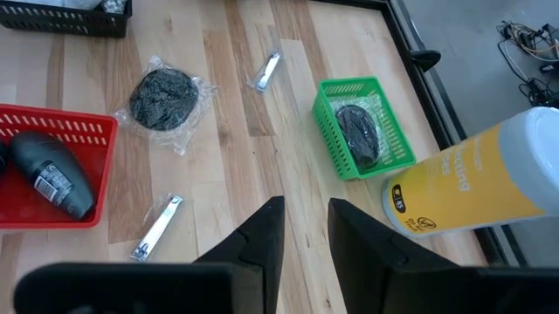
Operator: Would the fingertips undershoot the level of the red tray at [84, 130] were the gripper moved 18 inches forward along its axis? Yes or no?
Robot: no
Operator: is the dark bottle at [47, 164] on the right or left of the robot hand in this shot?
Robot: left
Operator: Hey, how would you shift the red tray at [84, 130] so it ends up where the dark bottle at [47, 164] is? Use the camera's left/right, up/down and forward/back. Give it in inches. Use signs: + is right and down and forward.
Robot: -0.3, 1.4, -1.5
